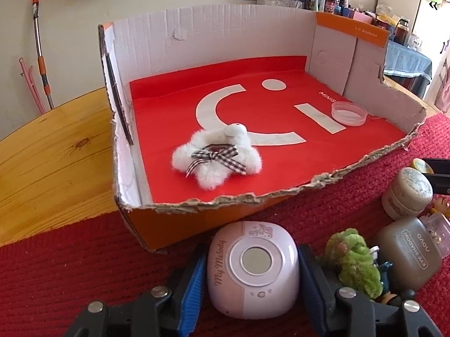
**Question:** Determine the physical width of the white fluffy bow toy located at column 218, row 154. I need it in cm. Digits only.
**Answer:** 5.5

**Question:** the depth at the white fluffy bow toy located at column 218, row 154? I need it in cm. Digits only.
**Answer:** 14.4

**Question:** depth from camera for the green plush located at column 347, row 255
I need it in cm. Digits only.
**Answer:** 9.8

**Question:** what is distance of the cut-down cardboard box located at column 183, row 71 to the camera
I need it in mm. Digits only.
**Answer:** 233

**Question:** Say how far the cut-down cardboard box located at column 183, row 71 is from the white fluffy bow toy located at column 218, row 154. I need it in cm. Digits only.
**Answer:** 16.2

